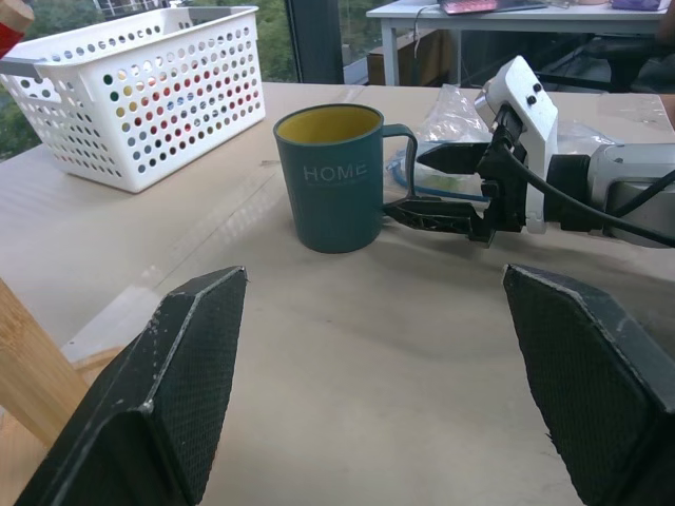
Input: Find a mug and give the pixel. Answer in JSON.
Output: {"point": [335, 174]}
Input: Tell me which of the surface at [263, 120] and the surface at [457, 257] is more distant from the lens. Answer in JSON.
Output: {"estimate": "surface at [263, 120]"}
